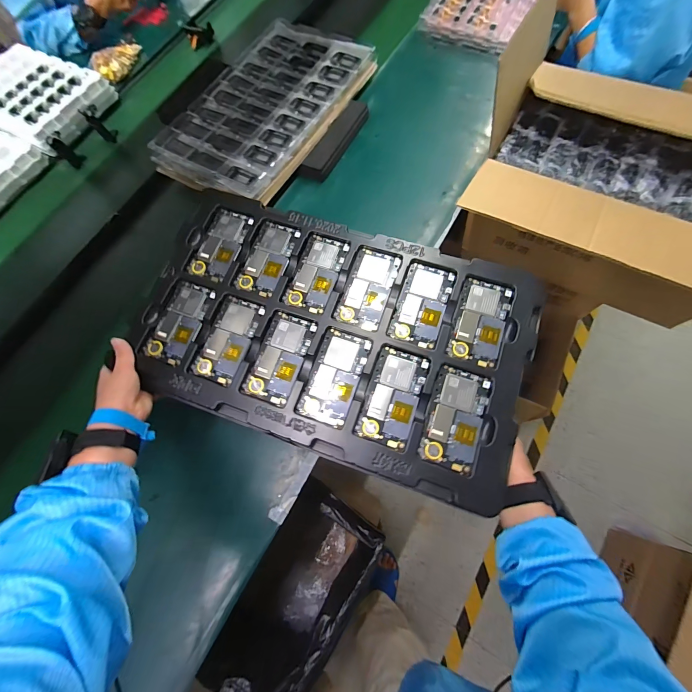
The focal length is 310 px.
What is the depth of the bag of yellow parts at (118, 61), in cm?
90.2
